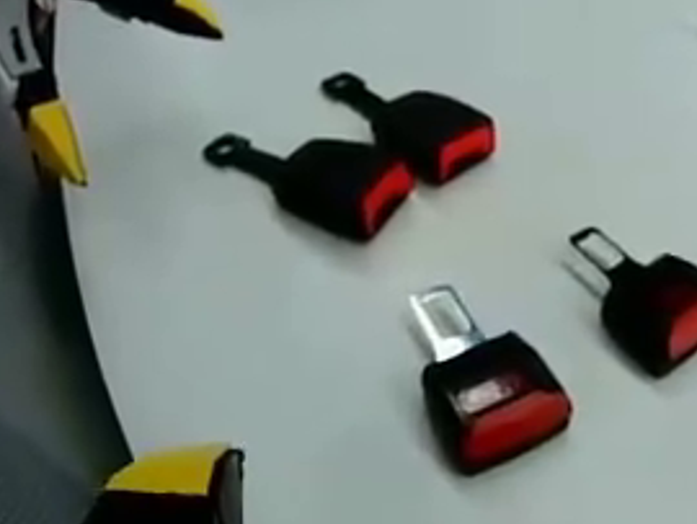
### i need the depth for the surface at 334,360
Around 26.0 centimeters

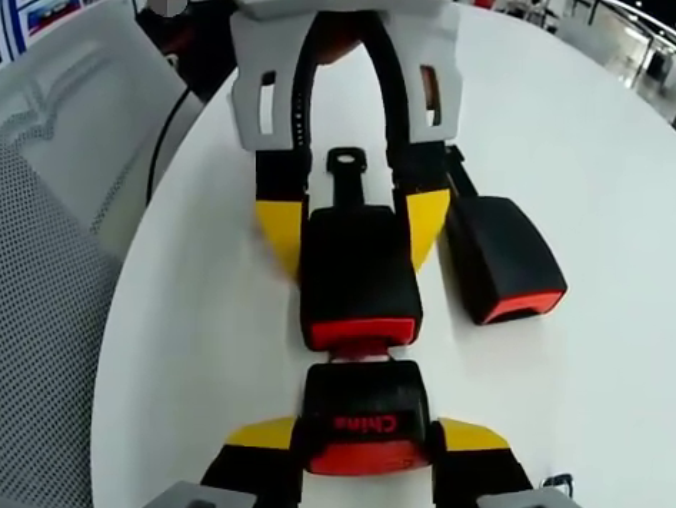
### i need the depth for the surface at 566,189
Around 21.1 centimeters

